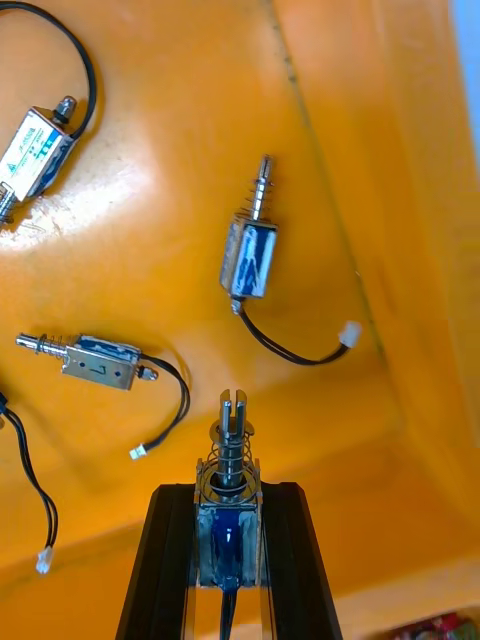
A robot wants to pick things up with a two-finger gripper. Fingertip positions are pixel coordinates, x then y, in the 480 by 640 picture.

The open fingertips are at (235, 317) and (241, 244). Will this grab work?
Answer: No

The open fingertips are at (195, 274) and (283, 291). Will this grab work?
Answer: Yes

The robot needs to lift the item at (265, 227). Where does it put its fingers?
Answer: [[216, 205], [277, 294]]

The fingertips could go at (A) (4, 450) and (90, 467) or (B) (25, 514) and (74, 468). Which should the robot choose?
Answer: B

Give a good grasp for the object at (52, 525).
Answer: [[35, 515], [61, 471]]

